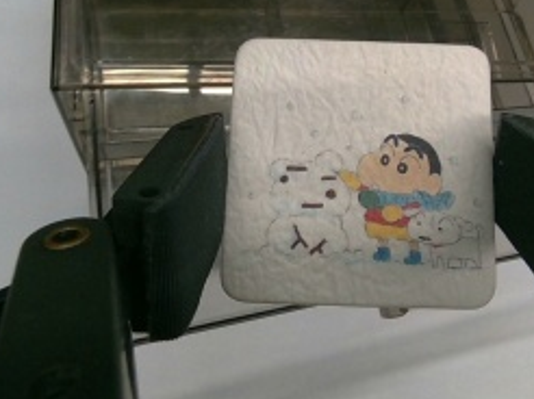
<question>Any idea how wide the small cartoon card near (x=361, y=194) is in centimeters? Roughly is fine. Tell me briefly.</question>
<answer>That'd be about 5 centimeters.</answer>
